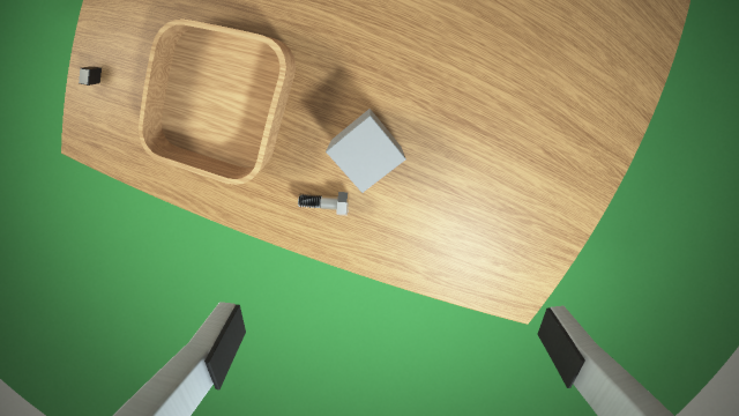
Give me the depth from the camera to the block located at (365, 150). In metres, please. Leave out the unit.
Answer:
0.313
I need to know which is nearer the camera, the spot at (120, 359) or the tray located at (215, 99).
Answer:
tray located at (215, 99)
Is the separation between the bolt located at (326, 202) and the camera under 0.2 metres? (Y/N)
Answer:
N.
